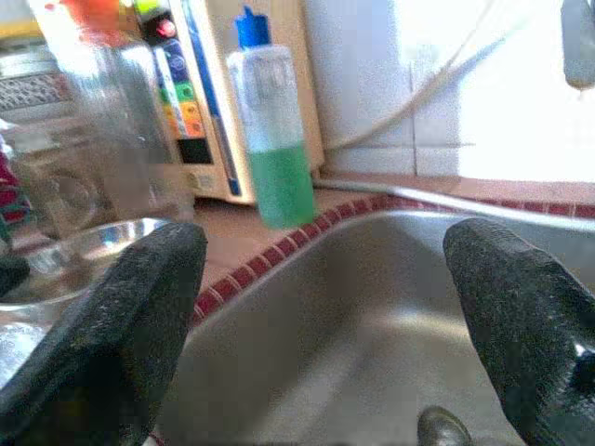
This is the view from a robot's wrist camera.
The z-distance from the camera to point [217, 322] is 28.2 centimeters.
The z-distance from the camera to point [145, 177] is 45.0 centimeters.
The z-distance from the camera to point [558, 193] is 34.6 centimeters.
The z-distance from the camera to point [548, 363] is 6.1 centimeters.
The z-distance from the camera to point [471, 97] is 39.4 centimeters.
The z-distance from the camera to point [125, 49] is 38.9 centimeters.
